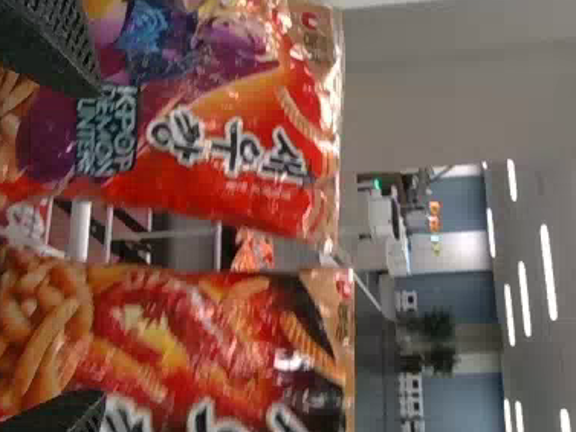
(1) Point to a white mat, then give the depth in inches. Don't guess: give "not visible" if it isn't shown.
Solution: not visible
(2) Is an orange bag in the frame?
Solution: yes
